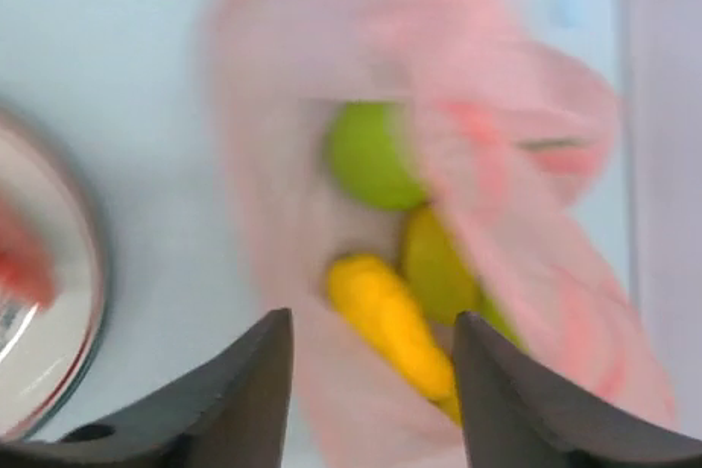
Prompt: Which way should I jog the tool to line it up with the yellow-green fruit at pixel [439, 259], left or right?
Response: Right

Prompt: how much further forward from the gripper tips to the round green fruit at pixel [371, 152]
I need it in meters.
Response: Around 0.20 meters

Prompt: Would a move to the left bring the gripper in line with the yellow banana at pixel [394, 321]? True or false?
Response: False

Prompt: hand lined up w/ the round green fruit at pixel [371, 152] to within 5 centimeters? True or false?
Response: False

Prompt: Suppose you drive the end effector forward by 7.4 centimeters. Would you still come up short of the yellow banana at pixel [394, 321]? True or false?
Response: True

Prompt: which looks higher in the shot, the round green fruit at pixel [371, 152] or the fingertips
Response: The round green fruit at pixel [371, 152]

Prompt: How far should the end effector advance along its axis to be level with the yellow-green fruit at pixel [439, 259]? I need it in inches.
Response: Around 7 inches

